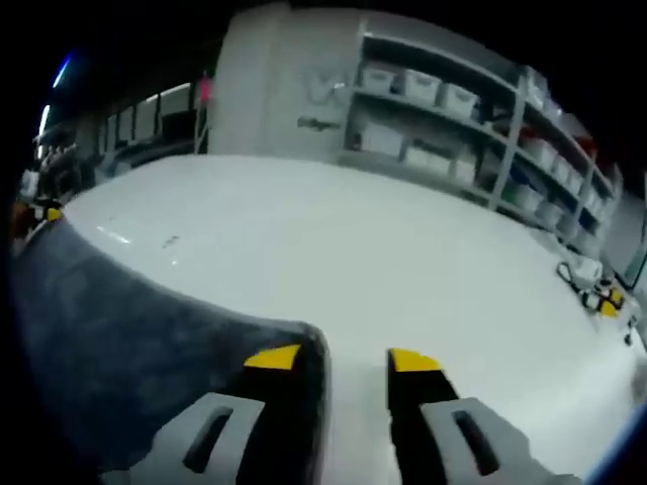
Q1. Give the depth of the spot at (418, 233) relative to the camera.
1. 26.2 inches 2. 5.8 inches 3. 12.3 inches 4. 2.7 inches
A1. 3

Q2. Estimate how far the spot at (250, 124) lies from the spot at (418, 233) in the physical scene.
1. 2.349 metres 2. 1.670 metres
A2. 1

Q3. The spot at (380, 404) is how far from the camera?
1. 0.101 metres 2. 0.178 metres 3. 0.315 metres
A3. 1

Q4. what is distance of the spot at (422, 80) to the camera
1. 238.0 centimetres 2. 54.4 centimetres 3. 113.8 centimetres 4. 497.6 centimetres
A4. 3

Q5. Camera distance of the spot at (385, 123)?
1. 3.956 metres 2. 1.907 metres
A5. 2

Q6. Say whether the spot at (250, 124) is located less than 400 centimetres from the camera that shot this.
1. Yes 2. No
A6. 1

